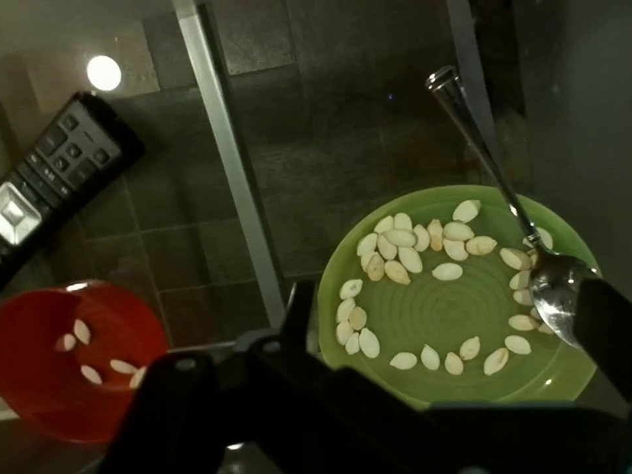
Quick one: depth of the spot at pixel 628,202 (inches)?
11.3in
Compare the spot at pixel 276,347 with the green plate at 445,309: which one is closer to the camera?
the spot at pixel 276,347
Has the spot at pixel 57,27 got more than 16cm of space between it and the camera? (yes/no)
yes
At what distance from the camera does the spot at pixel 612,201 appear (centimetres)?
28.9cm
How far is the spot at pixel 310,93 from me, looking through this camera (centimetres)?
31.7cm
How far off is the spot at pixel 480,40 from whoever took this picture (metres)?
0.280m
